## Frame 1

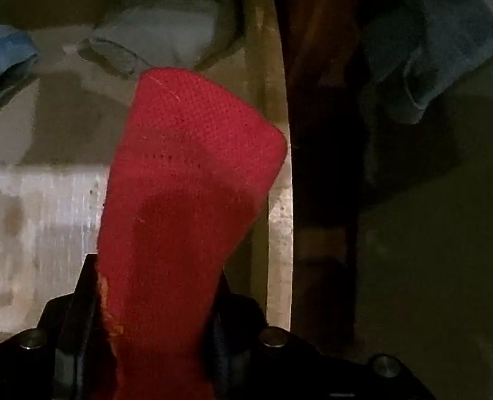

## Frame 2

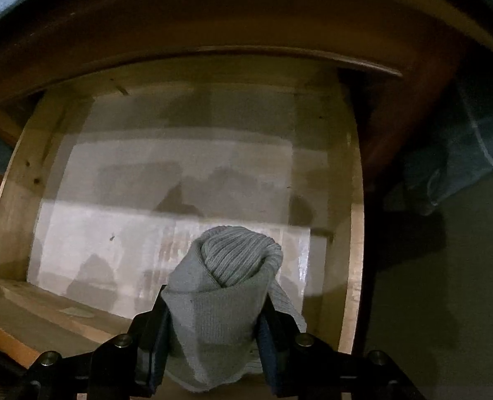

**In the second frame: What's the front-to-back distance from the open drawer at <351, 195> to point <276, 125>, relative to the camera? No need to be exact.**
0.10 m.

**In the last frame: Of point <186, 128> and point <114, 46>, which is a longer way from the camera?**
Point <186, 128>, it's more distant.

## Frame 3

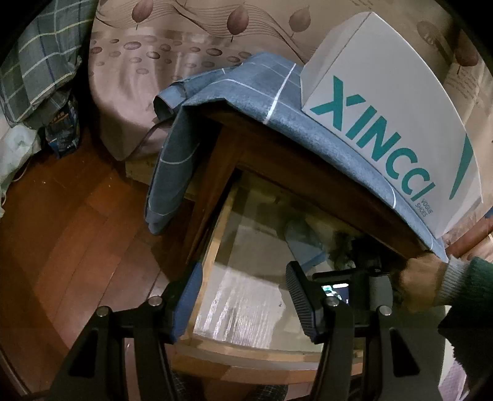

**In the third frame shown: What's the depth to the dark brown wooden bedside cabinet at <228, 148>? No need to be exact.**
Close to 0.18 m.

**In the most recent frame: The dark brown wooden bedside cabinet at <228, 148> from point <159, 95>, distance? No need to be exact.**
That's roughly 0.30 m.

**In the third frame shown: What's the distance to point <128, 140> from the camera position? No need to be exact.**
Maybe 0.43 m.

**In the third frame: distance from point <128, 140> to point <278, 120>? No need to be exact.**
It's about 0.49 m.

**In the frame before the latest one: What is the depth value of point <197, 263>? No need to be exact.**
0.09 m, roughly.

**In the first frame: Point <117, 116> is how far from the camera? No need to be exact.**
I'd say 0.22 m.

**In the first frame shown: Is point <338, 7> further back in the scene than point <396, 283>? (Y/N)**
N

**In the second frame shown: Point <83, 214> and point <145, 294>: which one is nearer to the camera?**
It's point <145, 294>.

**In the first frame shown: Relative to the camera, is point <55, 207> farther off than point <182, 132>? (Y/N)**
Y

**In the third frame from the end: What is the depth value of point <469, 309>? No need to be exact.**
The camera is 0.19 m from point <469, 309>.

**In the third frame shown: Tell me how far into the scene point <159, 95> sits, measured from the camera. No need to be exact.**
It's about 0.34 m away.

